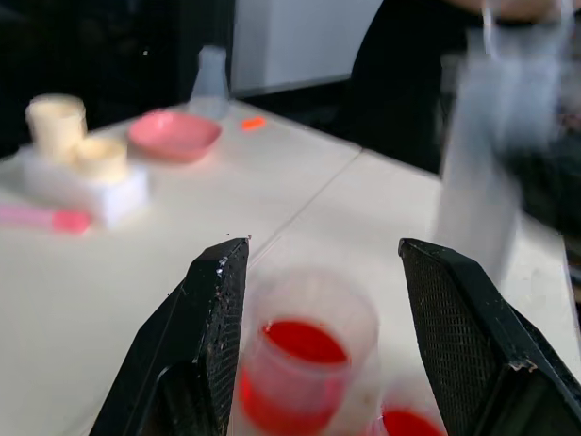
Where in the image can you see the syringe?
(491, 173)

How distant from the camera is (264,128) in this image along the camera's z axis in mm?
791

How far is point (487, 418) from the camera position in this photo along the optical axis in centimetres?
6.2

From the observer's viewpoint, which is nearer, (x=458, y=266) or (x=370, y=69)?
(x=458, y=266)

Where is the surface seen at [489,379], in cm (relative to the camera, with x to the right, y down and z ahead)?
(3.3, 2.7, 6.0)

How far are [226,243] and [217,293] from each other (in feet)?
0.078

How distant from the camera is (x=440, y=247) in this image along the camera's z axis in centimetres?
8.8

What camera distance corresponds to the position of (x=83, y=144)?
447mm

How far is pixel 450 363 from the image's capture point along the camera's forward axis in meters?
0.071

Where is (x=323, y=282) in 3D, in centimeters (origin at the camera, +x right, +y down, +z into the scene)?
(2.8, 5.4, 30.7)

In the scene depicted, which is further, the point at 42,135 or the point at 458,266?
the point at 42,135

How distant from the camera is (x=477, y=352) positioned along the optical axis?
0.063 m

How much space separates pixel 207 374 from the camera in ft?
0.199

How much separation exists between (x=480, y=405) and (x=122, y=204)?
1.527ft

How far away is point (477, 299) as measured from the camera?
0.067m

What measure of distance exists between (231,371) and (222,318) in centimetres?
1.3

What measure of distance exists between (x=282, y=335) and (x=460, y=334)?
0.835 feet

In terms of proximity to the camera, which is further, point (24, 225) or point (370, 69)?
point (370, 69)
